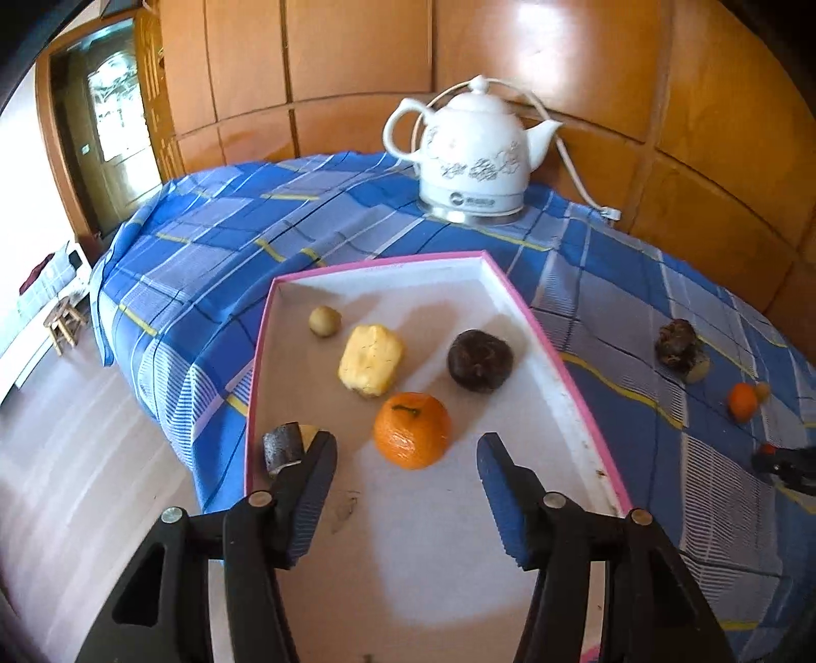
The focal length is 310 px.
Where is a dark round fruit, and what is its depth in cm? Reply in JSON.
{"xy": [480, 359], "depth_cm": 18.8}
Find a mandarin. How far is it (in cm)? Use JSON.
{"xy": [411, 429], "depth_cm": 14.8}
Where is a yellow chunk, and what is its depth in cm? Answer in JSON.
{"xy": [370, 366], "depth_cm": 18.7}
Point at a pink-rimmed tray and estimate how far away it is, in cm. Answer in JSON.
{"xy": [544, 400], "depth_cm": 19.4}
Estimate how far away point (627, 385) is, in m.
0.202
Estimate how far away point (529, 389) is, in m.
0.200
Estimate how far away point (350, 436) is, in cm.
18.1
